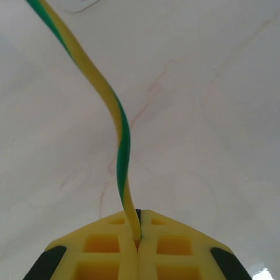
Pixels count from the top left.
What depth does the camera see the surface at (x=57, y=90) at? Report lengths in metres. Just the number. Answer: 0.207
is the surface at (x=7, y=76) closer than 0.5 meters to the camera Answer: yes
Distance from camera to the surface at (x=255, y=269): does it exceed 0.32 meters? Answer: no
